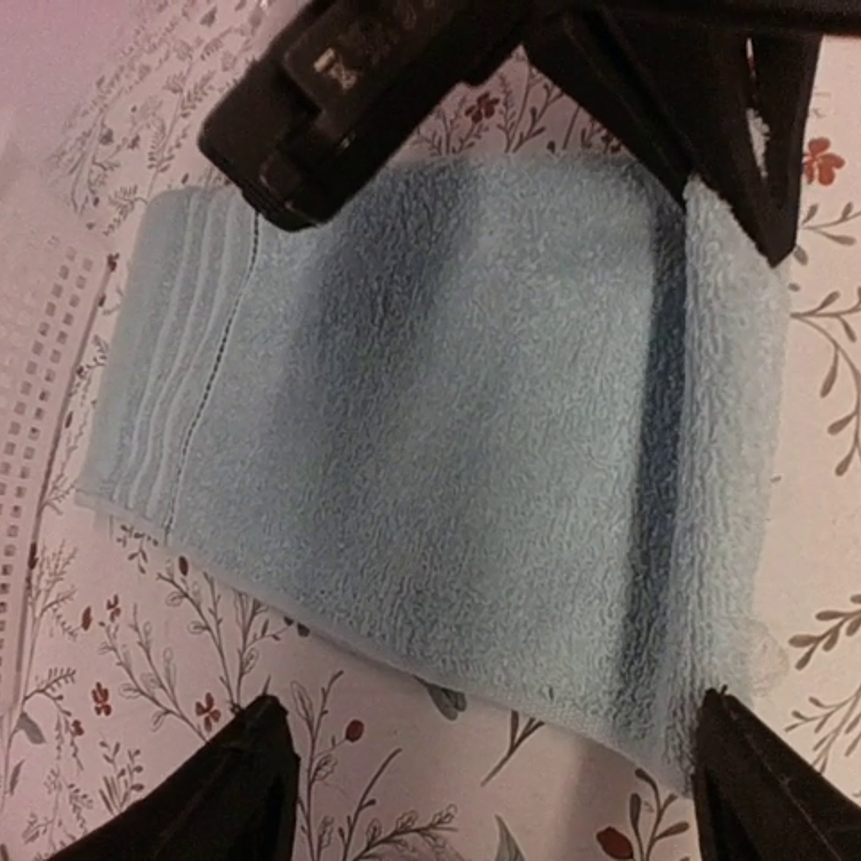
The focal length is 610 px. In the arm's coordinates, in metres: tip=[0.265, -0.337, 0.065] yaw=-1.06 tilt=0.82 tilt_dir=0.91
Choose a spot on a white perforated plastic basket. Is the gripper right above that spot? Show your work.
White perforated plastic basket: pixel (15, 268)
Spot straight below the gripper: (574, 690)
Offset right in the picture ≈ -0.245 m
Offset up in the picture ≈ 0.159 m
Picture right, in the arm's axes = (cos(yaw), sin(yaw)) = (cos(-1.06), sin(-1.06)) = (0.489, -0.872)
Picture up, in the arm's axes = (-sin(yaw), cos(yaw)) = (0.872, 0.489)
Move = offset right * picture right + offset up * picture up = -0.245 * (0.489, -0.872) + 0.159 * (0.872, 0.489) = (0.019, 0.291) m
New position = tip + move = (0.265, -0.337) + (0.019, 0.291) = (0.284, -0.046) m
Distance to move = sqrt(0.019^2 + 0.291^2) = 0.292 m
Lined up (within 0.02 m)? 0.292 >= 0.02, so no
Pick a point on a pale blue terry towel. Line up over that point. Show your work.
Pale blue terry towel: pixel (460, 422)
Spot straight below the gripper: (574, 690)
Offset right in the picture ≈ -0.030 m
Offset up in the picture ≈ 0.071 m
Picture right, in the arm's axes = (cos(yaw), sin(yaw)) = (cos(-1.06), sin(-1.06)) = (0.489, -0.872)
Picture up, in the arm's axes = (-sin(yaw), cos(yaw)) = (0.872, 0.489)
Move = offset right * picture right + offset up * picture up = -0.030 * (0.489, -0.872) + 0.071 * (0.872, 0.489) = (0.047, 0.061) m
New position = tip + move = (0.265, -0.337) + (0.047, 0.061) = (0.312, -0.276) m
Distance to move = sqrt(0.047^2 + 0.061^2) = 0.077 m
Lined up before the move (within 0.02 m)? 0.077 >= 0.02, so no
